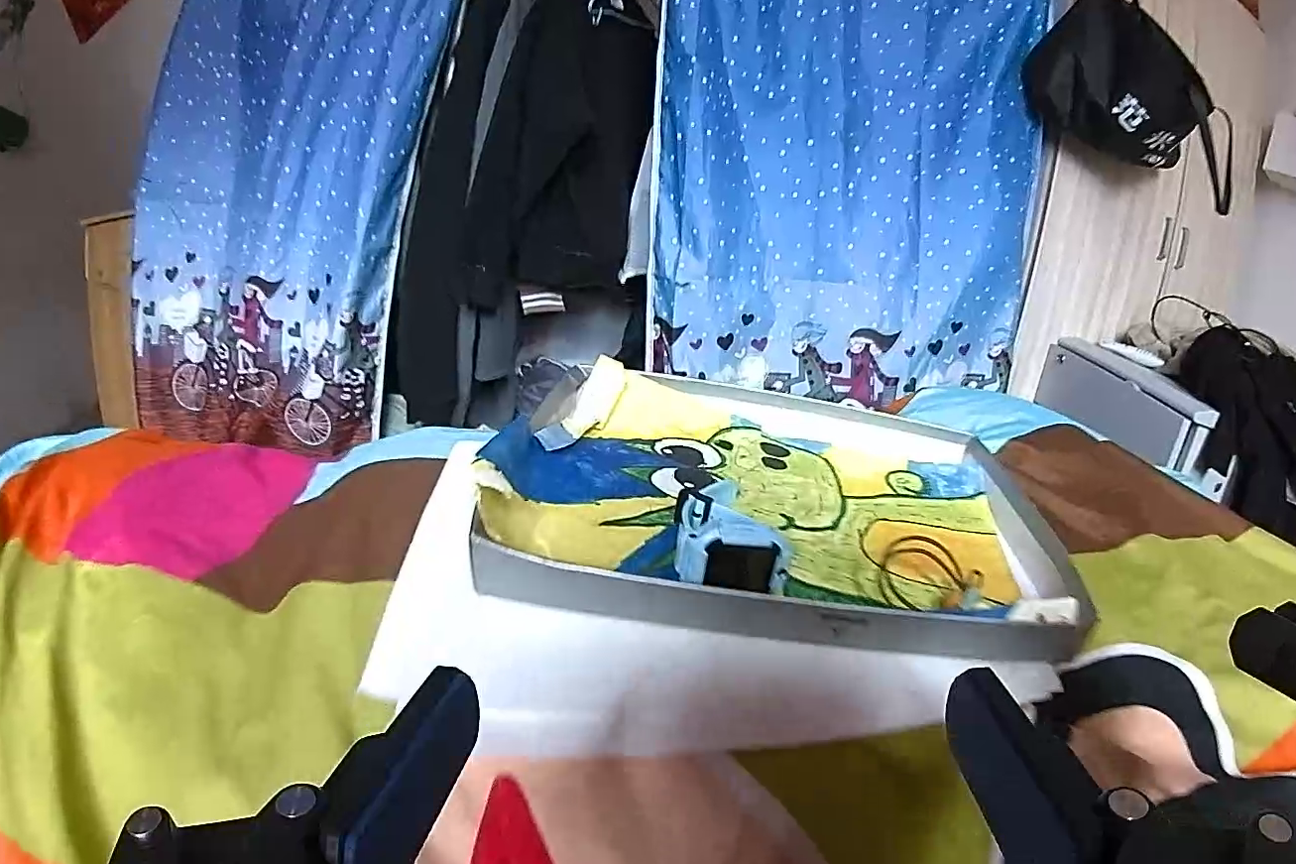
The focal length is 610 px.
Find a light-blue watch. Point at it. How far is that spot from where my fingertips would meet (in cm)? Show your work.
Where the fingertips would meet: at (705, 662), depth ≈ 13.1 cm
Light-blue watch: at (729, 555), depth ≈ 29.2 cm
Forward = object depth - fingertip depth = 29.2 - 13.1 = 16.1 cm
Right of the fingertips ≈ 1.1 cm
Down from the fingertips ≈ -1.0 cm
Distance = sqrt(forward^2 + right^2 + down^2) = sqrt(16.1^2 + 1.1^2 + (-1.0)^2) = 16.2 cm
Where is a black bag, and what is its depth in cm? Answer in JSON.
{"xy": [1116, 84], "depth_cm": 64.5}
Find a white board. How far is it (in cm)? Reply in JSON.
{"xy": [545, 679], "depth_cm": 25.8}
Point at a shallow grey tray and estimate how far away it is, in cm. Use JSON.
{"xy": [773, 615], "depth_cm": 28.2}
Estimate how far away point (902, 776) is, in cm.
25.3
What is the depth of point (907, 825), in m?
0.238
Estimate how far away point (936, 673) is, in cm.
29.5
